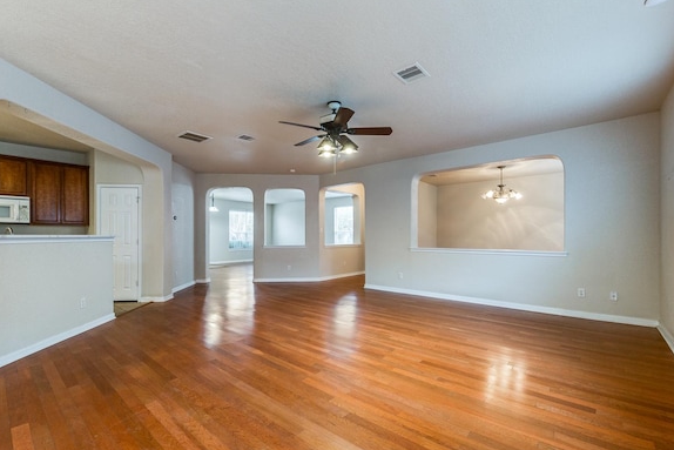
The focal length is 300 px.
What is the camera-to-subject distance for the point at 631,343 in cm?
322

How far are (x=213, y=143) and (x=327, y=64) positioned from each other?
3.11 metres

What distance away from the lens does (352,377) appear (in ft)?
8.08

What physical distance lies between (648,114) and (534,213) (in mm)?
3910

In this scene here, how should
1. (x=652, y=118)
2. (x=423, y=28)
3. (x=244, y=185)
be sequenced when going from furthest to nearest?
(x=244, y=185), (x=652, y=118), (x=423, y=28)

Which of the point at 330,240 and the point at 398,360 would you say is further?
the point at 330,240

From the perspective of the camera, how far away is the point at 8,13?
2119 mm

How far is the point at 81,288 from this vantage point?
12.2 feet

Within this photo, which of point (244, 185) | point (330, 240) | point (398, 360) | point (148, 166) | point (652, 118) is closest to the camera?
point (398, 360)

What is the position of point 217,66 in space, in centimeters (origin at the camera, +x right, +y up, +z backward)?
(-107, 141, -274)

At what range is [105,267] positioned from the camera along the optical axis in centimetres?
408

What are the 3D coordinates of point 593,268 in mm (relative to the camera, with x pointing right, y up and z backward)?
(3574, -612, -4181)

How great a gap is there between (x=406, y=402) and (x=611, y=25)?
308 cm

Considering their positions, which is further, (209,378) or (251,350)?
(251,350)

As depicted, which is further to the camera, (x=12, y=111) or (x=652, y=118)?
(x=652, y=118)

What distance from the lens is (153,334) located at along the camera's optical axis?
11.7ft

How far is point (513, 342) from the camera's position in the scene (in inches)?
128

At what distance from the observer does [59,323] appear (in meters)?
3.38

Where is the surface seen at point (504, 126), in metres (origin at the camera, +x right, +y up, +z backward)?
(2.34, 1.37, -4.27)

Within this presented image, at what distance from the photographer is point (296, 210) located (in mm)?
12846

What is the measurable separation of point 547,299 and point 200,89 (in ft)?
17.7

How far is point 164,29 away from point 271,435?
2.86m

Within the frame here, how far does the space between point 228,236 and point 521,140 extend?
410 inches
